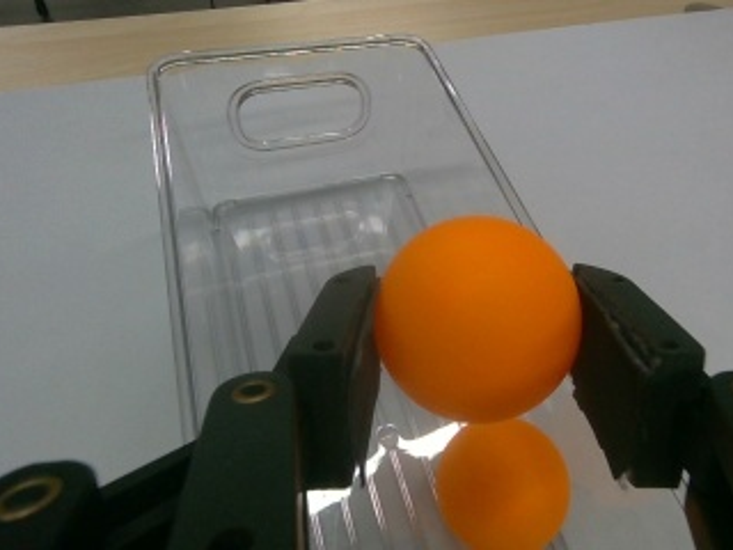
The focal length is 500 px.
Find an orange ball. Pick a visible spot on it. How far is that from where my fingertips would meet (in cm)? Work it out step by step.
Where the fingertips would meet: pixel (468, 308), depth ≈ 11.4 cm
Orange ball: pixel (477, 305), depth ≈ 7.1 cm
Ahead = object depth - fingertip depth = 7.1 - 11.4 = -4.3 cm
Right of the fingertips ≈ -0.2 cm
Down from the fingertips ≈ -0.3 cm
Distance = √(ahead² + right² + down²) = √((-4.3)² + (-0.2)² + (-0.3)²) = 4.3 cm
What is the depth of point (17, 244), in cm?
20.7
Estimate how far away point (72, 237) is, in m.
0.212
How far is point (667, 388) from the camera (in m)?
0.067
